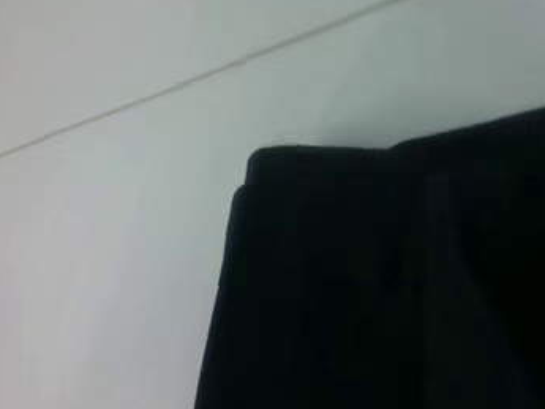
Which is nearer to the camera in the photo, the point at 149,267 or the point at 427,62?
the point at 427,62

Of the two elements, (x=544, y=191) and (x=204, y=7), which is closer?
(x=544, y=191)

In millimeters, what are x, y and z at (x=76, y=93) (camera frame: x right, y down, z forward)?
(-102, -58, 512)

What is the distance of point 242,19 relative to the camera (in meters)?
0.426

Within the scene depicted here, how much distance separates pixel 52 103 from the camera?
527mm

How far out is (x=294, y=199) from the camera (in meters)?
0.313

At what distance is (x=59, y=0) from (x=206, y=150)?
206 mm

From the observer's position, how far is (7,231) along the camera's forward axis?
0.515 metres

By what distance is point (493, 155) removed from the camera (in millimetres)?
292

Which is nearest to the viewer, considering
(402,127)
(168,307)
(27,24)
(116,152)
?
(402,127)

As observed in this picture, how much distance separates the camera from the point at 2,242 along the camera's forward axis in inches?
20.24

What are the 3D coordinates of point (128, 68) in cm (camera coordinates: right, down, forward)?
(-7.1, -6.8, 48.2)

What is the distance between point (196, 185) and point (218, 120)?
0.098ft

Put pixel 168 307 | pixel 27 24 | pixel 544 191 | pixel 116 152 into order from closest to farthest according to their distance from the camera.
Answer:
pixel 544 191 < pixel 168 307 < pixel 116 152 < pixel 27 24

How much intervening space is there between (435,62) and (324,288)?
94 mm

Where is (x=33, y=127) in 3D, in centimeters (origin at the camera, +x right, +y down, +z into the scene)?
(-12.8, -4.2, 53.3)

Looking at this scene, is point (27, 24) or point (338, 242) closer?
point (338, 242)

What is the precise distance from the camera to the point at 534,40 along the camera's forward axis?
0.994ft

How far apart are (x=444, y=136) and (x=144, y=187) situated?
0.558 feet

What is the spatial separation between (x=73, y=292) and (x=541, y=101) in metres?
0.245

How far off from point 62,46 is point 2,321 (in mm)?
156

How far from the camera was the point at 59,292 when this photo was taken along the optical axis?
45.9cm

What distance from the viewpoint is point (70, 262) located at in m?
0.461
